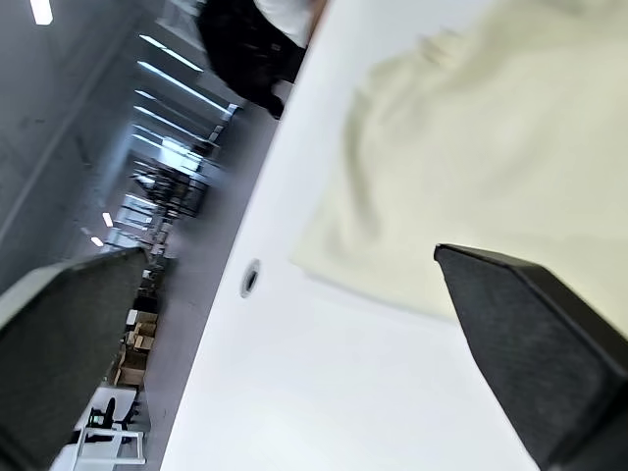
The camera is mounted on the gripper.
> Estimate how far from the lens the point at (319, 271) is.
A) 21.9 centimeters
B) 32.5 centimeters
B
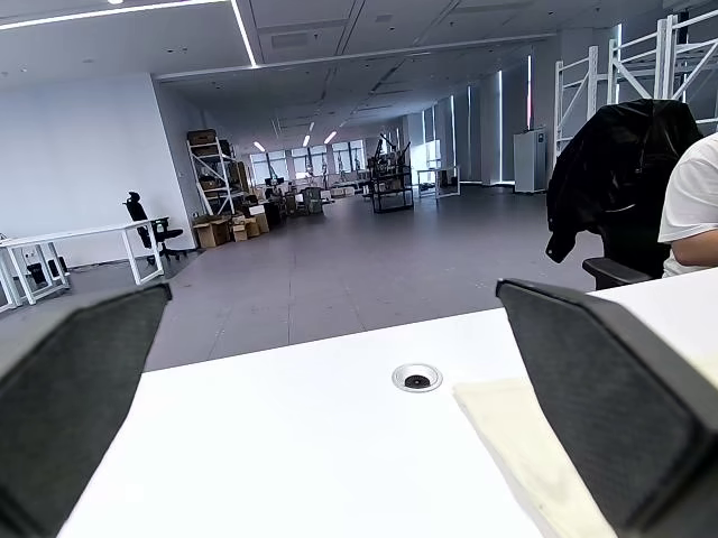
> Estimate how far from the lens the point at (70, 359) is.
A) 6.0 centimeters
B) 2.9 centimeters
A
